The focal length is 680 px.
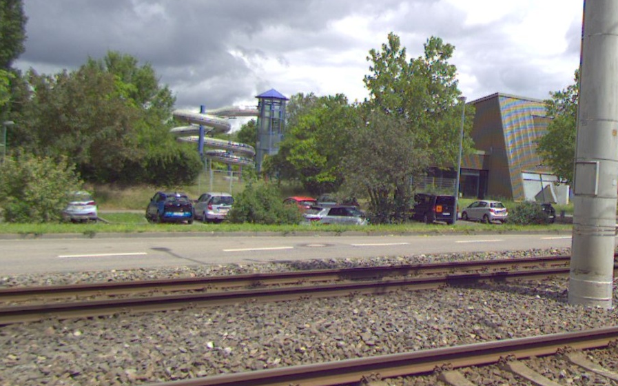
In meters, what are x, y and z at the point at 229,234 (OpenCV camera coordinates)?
(-1.84, 0.94, 16.79)

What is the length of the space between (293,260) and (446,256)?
2681 millimetres

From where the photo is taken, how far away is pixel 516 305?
7183 mm

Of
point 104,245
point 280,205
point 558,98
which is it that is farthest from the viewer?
point 558,98

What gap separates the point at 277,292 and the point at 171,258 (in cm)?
428

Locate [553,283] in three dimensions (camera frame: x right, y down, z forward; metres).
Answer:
(3.18, 1.14, 8.48)

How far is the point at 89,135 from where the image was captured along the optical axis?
41.1 metres

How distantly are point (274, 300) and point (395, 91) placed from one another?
33.9 meters

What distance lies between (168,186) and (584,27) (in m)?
38.7

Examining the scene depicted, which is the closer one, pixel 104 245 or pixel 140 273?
pixel 140 273

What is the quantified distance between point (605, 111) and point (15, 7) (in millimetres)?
50449

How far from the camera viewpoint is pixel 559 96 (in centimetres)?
4875

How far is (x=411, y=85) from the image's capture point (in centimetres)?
3889

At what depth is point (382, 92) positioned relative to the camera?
3870 centimetres

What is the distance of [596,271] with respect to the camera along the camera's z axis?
7.64m

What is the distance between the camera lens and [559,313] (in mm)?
6994

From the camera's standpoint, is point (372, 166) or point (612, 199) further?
point (372, 166)

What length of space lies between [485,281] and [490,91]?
190ft

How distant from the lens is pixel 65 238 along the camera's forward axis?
15245 millimetres

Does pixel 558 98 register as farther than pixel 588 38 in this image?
Yes

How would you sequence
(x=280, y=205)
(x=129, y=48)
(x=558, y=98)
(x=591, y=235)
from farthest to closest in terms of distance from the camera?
(x=129, y=48)
(x=558, y=98)
(x=280, y=205)
(x=591, y=235)

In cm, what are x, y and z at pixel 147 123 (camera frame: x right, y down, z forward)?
(-1148, -487, 5173)

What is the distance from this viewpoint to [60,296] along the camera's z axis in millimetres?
6863
